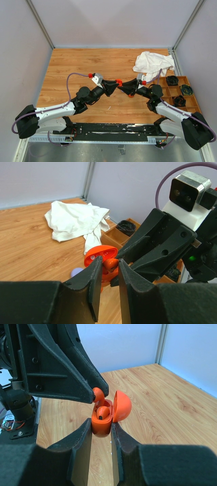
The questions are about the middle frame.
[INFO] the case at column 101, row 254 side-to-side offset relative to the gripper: Left by 1.1 centimetres.
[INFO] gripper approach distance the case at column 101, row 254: 1.2 centimetres.
